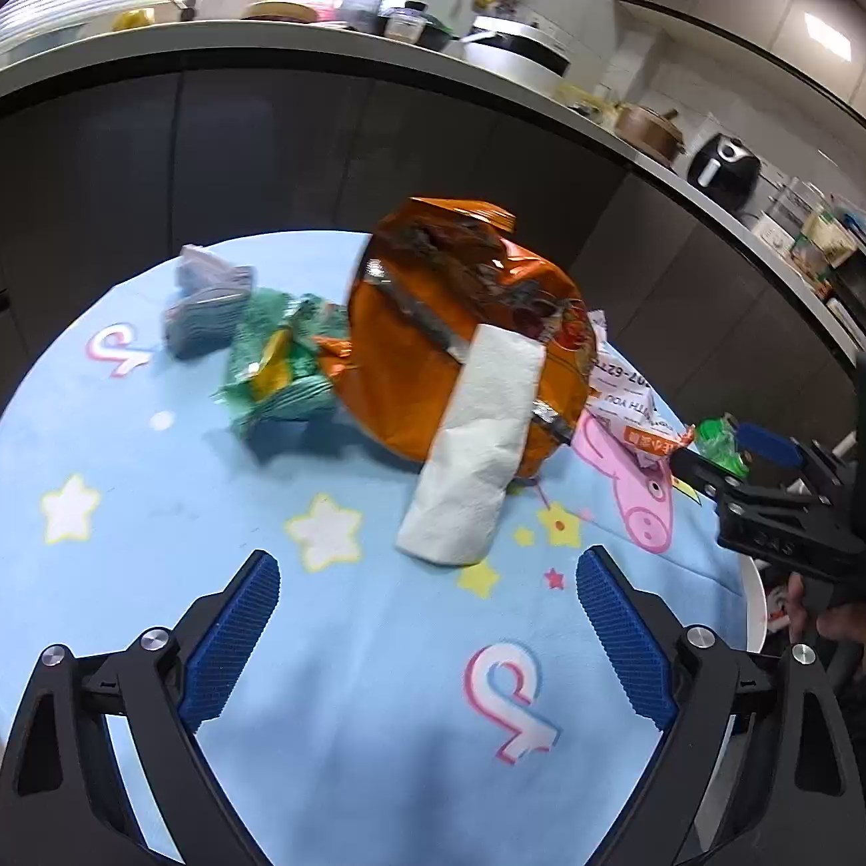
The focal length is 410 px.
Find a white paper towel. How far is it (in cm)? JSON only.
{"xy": [477, 446], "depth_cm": 19.0}
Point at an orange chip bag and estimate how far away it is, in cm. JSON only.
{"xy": [436, 272], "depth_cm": 18.6}
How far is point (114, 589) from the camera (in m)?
0.132
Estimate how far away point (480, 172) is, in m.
0.825
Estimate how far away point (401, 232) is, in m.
0.166
